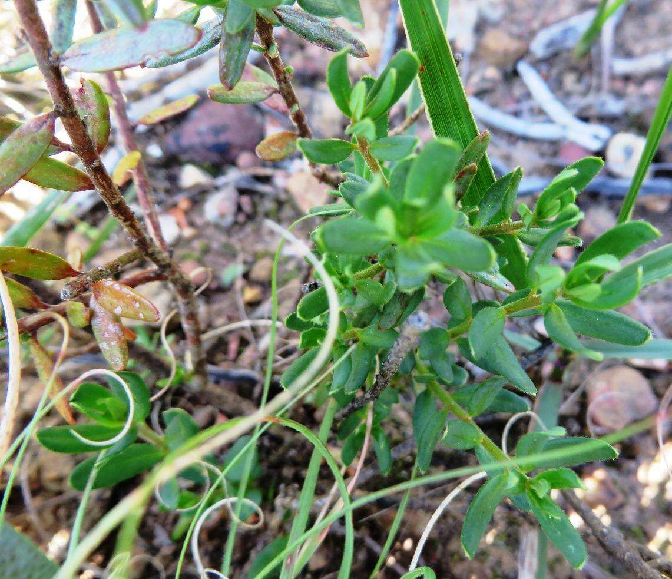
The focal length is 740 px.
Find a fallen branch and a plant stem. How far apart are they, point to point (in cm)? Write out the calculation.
Fallen branch: at (391, 361), depth ≈ 15.3 cm
Plant stem: at (289, 93), depth ≈ 15.9 cm
Gap across the image ≈ 6.1 cm
Depth gap = 15.9 - 15.3 = 0.6 cm
Straight-line distance = √(gap across the image² + depth gap²) = √(6.1² + 0.6²) = 6.1 cm
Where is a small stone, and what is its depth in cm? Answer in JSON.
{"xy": [619, 398], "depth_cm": 20.8}
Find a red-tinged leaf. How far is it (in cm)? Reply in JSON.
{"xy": [131, 46], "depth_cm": 12.3}
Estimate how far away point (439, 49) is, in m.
0.159
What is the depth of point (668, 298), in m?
0.225
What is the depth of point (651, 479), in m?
0.198
